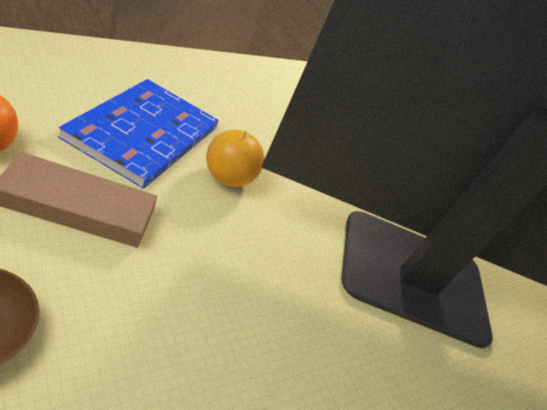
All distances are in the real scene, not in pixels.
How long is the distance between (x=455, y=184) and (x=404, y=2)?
0.729 ft

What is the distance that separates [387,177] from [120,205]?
31.7 cm

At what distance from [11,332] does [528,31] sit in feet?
1.805

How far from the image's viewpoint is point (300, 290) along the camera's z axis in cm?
58.7

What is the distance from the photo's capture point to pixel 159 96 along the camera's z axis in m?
0.744

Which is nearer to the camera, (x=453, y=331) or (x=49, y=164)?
(x=49, y=164)

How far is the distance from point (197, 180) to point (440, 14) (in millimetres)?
368

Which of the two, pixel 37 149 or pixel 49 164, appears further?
pixel 37 149

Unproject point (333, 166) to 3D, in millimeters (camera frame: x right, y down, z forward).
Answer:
(74, -48, 584)

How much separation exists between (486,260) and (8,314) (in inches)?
22.07

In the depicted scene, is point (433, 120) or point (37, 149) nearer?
point (433, 120)

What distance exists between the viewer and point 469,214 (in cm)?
56.0

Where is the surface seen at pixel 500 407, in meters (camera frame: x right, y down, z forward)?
(0.269, 0.241, 0.567)

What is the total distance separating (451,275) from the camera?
62.5 cm

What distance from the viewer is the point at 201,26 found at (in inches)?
67.96

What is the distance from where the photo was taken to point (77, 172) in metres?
0.559

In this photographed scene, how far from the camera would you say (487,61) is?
0.475 meters

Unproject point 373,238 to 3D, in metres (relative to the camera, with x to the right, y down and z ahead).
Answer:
(0.146, 0.049, 0.693)

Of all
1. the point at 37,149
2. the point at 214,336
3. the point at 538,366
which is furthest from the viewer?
the point at 538,366

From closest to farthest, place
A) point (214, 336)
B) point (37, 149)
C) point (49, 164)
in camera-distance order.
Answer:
point (214, 336)
point (49, 164)
point (37, 149)

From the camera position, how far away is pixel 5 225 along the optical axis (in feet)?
1.663

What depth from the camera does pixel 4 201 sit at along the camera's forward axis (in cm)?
51.4

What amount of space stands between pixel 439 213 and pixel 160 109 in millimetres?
427
